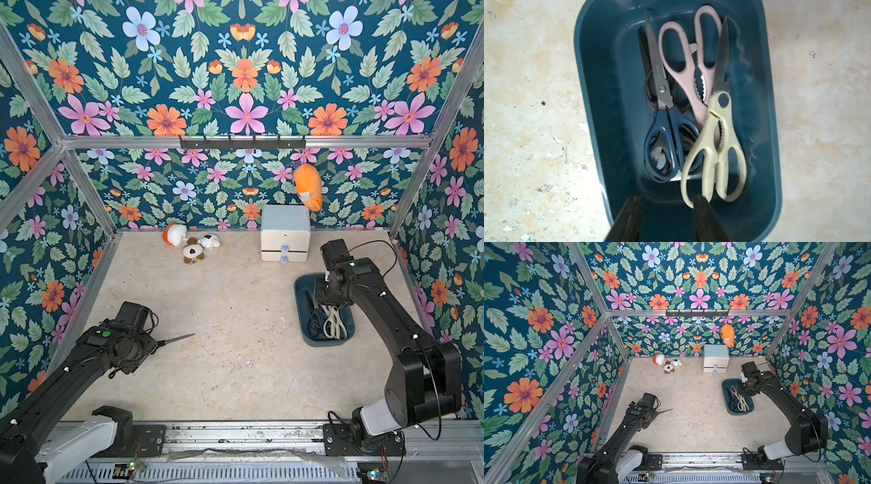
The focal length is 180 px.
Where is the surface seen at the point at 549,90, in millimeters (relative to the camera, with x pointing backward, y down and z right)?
(-223, -37, -166)

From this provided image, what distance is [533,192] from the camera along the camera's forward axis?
25.1cm

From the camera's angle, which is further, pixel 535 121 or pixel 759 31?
pixel 535 121

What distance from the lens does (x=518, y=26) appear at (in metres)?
0.206

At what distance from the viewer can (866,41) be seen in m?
0.215

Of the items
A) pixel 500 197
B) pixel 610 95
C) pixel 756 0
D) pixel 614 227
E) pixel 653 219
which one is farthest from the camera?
pixel 500 197

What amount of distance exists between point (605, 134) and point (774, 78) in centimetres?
19.8

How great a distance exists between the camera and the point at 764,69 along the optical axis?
0.517 ft

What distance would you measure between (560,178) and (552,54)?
154 millimetres

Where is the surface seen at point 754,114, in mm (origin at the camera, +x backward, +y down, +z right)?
(-193, -7, 76)

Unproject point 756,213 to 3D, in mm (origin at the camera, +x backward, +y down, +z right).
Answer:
(-204, 85, 79)

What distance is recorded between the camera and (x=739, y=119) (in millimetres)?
225

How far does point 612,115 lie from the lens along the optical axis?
7.96 inches

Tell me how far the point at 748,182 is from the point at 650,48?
0.182 meters

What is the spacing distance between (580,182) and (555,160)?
0.045 m

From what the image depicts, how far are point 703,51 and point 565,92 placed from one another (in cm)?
17.9

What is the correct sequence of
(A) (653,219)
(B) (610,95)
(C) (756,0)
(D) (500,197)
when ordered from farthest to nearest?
1. (D) (500,197)
2. (A) (653,219)
3. (B) (610,95)
4. (C) (756,0)

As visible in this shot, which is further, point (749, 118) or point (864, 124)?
point (864, 124)

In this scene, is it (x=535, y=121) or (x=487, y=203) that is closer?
(x=535, y=121)

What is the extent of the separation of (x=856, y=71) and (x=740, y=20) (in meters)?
0.149

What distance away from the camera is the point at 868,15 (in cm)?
20.9

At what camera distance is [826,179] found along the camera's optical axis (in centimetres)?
24.7

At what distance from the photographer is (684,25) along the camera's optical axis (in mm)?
207
